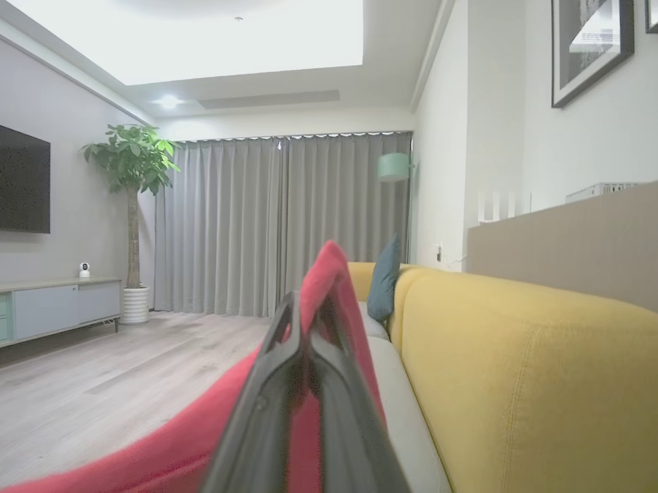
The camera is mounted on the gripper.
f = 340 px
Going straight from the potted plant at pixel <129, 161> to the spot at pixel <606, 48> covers 3.4m.
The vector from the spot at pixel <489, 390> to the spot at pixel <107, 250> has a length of 3.6m.
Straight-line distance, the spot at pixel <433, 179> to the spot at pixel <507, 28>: 1.0m.
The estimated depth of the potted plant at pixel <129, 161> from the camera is 3.1m.
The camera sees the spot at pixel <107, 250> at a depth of 3.2m.
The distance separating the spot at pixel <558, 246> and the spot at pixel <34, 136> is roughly 3.4m.
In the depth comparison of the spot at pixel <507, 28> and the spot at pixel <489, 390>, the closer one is the spot at pixel <489, 390>.
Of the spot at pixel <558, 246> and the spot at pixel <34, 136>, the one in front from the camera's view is the spot at pixel <558, 246>.
